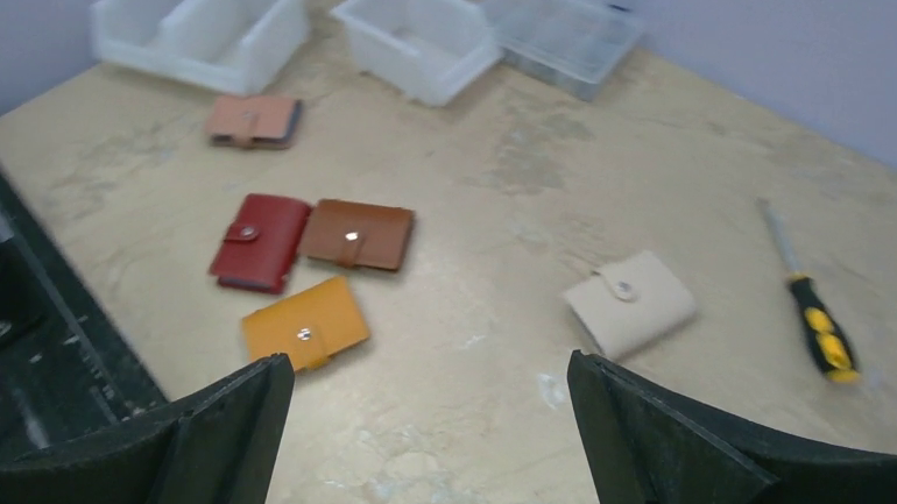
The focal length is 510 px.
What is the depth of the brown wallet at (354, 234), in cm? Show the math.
True span: about 10.8 cm
Endpoints: (305, 229), (408, 241)
Span in the image = sqrt((408 - 305)^2 + (241 - 229)^2) = 104 px
Depth = focal length * true span / span in the image = 510 * 10.8 / 104 = 53.0 cm
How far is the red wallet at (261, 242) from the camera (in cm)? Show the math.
True span: about 7.6 cm
Endpoints: (226, 231), (294, 254)
Span in the image = sqrt((294 - 226)^2 + (254 - 231)^2) = 72 px
Depth = focal length * true span / span in the image = 510 * 7.6 / 72 = 53.8 cm
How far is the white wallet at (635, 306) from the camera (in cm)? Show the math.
True span: about 7.8 cm
Endpoints: (607, 265), (656, 337)
Span in the image = sqrt((656 - 607)^2 + (337 - 265)^2) = 87 px
Depth = focal length * true span / span in the image = 510 * 7.8 / 87 = 45.7 cm
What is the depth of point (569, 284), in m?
0.50
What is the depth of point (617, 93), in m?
0.64
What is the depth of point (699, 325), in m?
0.47
